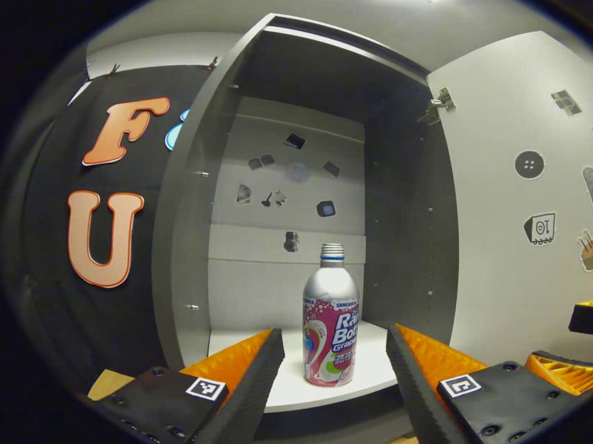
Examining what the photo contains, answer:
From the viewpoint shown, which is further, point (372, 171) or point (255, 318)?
point (372, 171)

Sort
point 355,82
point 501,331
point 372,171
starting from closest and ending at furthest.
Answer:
point 501,331 < point 355,82 < point 372,171

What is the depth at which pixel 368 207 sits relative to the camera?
1.674ft

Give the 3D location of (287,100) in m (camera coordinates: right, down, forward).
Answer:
(-0.034, -0.348, 0.497)

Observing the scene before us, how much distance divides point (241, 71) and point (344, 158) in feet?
1.146

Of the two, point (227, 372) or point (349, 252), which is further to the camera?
point (349, 252)

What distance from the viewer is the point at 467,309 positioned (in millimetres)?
223

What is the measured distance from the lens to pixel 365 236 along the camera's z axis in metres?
0.506

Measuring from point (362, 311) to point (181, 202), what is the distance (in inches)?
18.50

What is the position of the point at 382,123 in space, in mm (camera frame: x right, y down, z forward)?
(205, -282, 486)

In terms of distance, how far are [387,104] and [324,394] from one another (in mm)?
620

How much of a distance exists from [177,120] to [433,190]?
740 mm

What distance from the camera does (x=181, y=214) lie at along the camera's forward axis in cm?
16.3

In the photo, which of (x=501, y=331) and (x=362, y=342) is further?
(x=362, y=342)

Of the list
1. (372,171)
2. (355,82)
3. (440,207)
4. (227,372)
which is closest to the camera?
(227,372)

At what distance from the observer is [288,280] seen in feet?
1.449

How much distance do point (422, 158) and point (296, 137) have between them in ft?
0.973

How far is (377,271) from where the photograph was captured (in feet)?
1.464

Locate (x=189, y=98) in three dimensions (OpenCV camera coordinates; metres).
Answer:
(-0.390, -0.475, 0.611)

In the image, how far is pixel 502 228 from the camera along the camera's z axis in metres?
0.194

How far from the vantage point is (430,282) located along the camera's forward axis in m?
0.306

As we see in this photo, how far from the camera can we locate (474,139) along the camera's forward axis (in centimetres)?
23.8

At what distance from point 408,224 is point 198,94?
39.2cm
